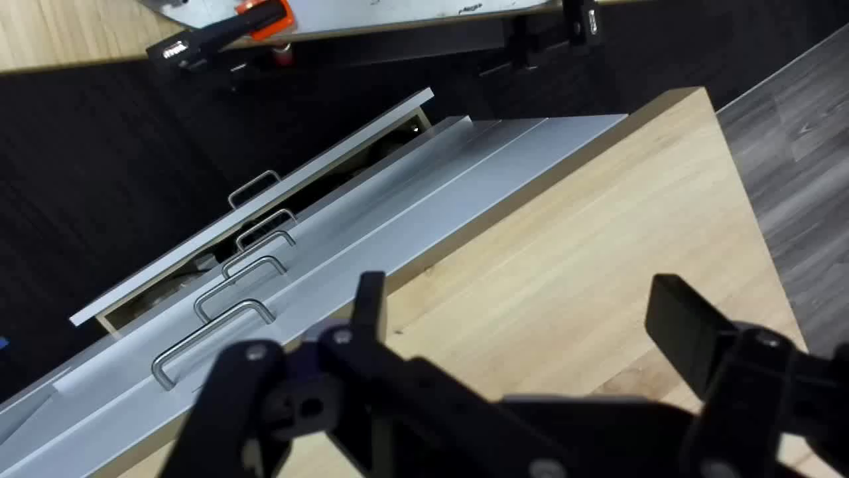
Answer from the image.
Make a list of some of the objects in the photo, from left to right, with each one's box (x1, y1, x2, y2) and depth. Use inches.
1. white drawer cabinet: [0, 91, 623, 477], 15.8 in
2. orange clamp: [235, 0, 295, 41], 14.6 in

